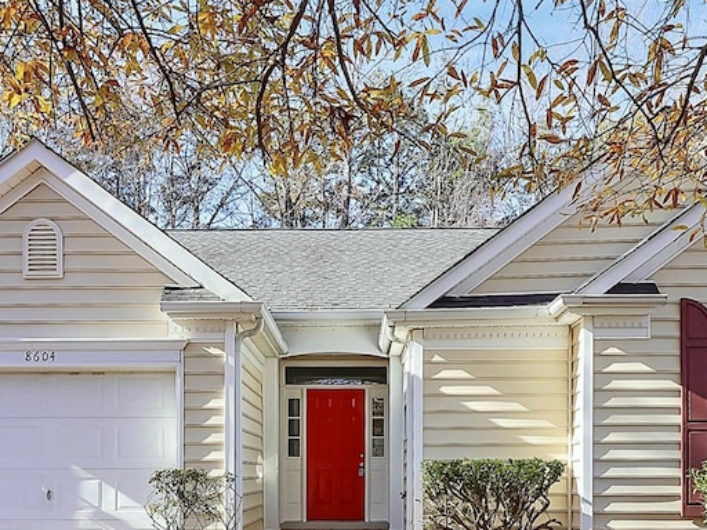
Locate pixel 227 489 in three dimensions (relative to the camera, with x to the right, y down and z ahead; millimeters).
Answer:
(-1291, 2292, 9282)

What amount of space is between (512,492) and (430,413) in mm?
1601

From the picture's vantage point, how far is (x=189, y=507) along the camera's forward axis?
8.92 m

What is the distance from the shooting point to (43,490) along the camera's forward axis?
9.42m

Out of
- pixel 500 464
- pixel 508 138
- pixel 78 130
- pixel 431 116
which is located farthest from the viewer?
pixel 508 138

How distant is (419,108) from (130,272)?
5.06m

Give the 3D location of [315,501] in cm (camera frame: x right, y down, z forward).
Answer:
(-57, 354, 1359)

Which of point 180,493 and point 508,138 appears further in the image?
point 508,138

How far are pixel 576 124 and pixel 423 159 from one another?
16.1 meters

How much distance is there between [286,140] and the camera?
203 inches

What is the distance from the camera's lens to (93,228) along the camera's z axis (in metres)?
9.76

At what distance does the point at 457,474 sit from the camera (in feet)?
29.1

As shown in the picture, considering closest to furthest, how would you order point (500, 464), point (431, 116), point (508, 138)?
point (431, 116)
point (500, 464)
point (508, 138)

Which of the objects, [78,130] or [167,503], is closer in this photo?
[78,130]

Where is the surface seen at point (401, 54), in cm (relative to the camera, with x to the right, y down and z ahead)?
(24, -107, 486)

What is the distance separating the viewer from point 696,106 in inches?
233

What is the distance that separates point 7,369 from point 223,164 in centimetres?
509

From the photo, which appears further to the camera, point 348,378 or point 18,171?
point 348,378

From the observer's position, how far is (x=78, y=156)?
16.1m

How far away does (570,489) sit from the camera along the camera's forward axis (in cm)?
967

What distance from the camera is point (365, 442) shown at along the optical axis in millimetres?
13446

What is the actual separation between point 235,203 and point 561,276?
15.3 m

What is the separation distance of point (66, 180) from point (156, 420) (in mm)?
2664
